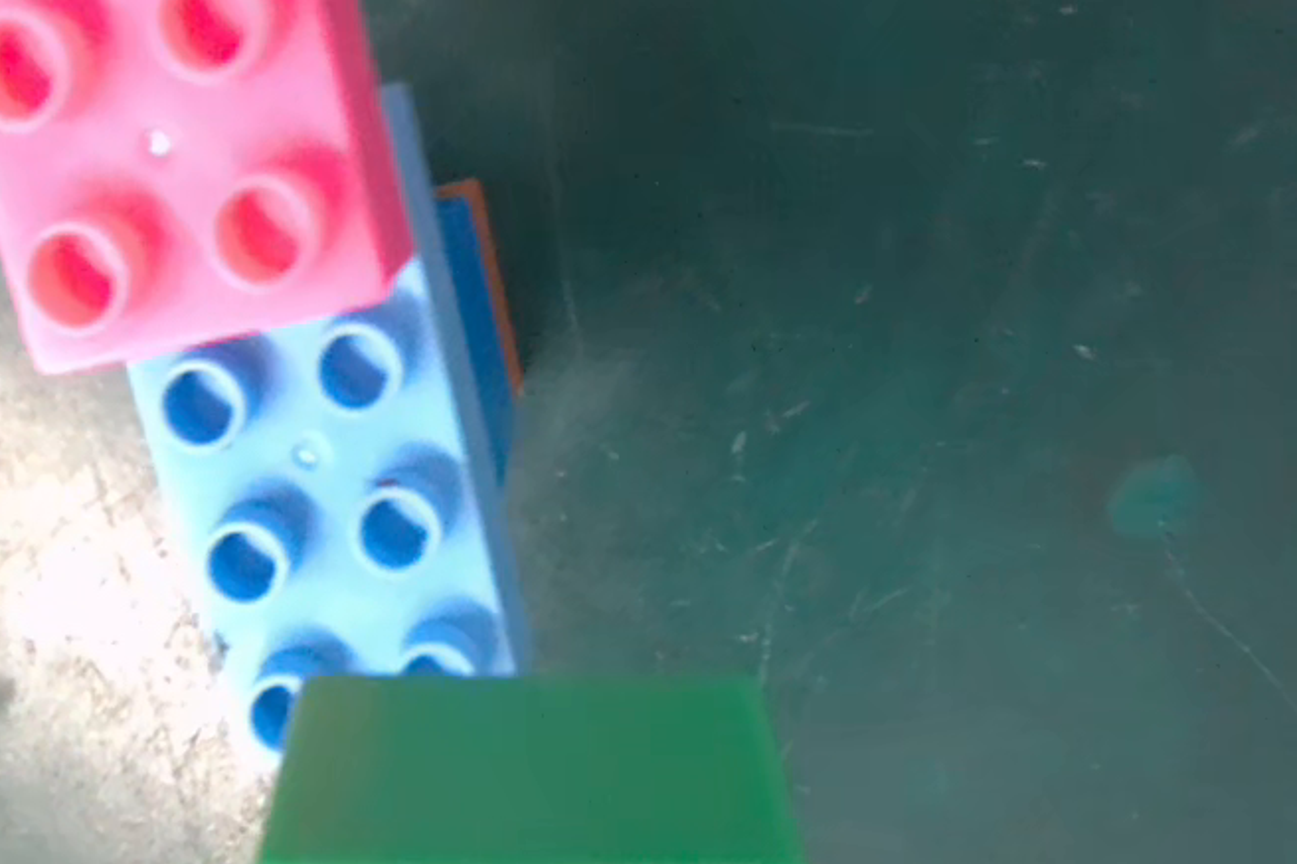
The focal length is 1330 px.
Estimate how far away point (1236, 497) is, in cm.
21.5
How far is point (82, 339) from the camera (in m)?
0.116
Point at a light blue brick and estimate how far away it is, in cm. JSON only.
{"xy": [323, 451], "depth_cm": 13.8}
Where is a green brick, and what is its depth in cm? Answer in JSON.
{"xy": [532, 863], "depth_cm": 7.4}
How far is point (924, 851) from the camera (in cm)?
23.1
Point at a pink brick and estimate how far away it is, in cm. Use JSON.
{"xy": [165, 82], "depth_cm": 11.3}
